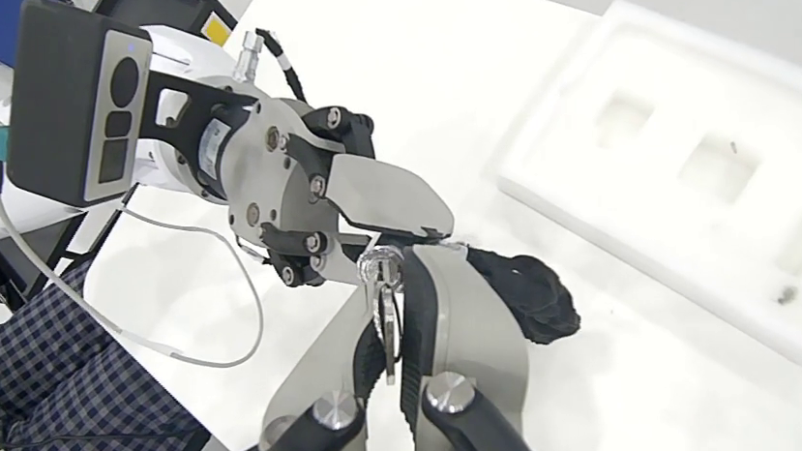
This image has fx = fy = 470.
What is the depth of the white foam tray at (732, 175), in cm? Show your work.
True span ≈ 21.2 cm
Edge pixels: (659, 281), (785, 62)
Span in pixels = √((785 - 659)² + (281 - 62)²) = 253 px
Depth = focal length × true span / span in pixels = 470 × 21.2 / 253 = 39.4 cm
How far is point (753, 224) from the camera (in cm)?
36.5
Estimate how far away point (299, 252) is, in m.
0.214
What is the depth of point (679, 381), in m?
0.389
